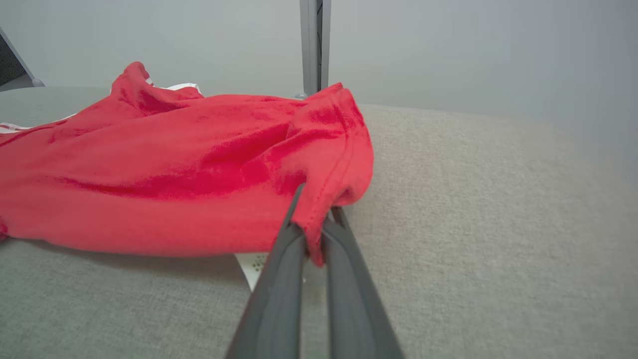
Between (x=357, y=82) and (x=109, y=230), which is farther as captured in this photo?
(x=357, y=82)

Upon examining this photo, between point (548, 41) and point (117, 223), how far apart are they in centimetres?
71.3

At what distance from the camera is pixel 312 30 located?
53.5 centimetres

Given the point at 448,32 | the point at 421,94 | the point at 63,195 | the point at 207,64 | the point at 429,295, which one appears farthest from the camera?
the point at 207,64

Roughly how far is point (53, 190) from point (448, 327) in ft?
0.937

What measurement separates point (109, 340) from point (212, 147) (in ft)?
0.436

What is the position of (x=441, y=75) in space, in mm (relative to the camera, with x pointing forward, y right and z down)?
(534, 276, -226)

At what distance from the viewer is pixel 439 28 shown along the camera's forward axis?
0.479 metres

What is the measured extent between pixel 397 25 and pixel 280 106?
0.401 meters

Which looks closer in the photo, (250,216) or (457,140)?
(250,216)

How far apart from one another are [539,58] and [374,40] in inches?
13.19

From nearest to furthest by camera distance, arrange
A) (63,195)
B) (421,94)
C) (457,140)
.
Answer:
(63,195), (457,140), (421,94)

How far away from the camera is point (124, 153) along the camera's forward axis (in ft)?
0.650

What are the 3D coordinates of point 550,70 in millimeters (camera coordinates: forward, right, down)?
(478, 481, -219)

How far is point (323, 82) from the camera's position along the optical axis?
605 millimetres

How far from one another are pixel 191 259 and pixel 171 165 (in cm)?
7.6

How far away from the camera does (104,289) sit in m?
0.138

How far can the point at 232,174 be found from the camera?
19.0cm

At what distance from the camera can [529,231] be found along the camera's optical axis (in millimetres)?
171

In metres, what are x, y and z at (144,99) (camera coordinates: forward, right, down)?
(0.271, -0.196, -0.087)

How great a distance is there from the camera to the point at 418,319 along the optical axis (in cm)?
12.9

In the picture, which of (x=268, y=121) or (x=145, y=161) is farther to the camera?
(x=268, y=121)

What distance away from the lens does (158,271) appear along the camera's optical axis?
5.74 inches
